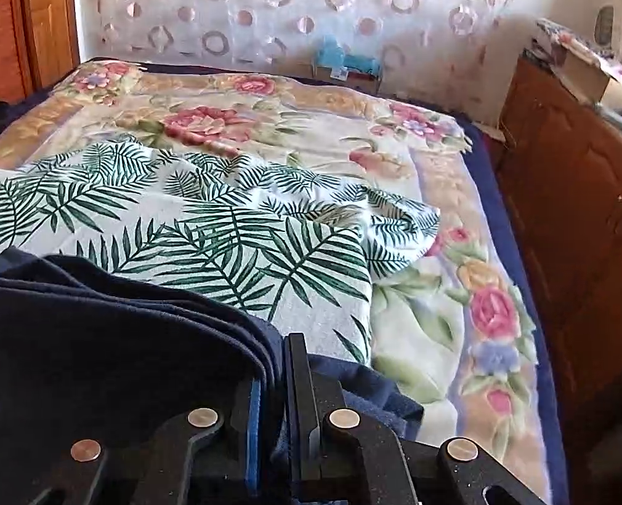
camera range gap pixel (480, 323) over pixel (60, 342):
0.424m
range to pixel (407, 59):
1.658m
camera depth of pixel (502, 287):
0.614m
pixel (464, 158) or pixel (154, 19) nearer camera:
Pixel (464, 158)
lens-to-pixel (417, 169) distance:
0.878m
distance between pixel (60, 342) and pixel (464, 158):
1.049m
direct distance pixel (407, 59)–pixel (154, 19):
1.346m
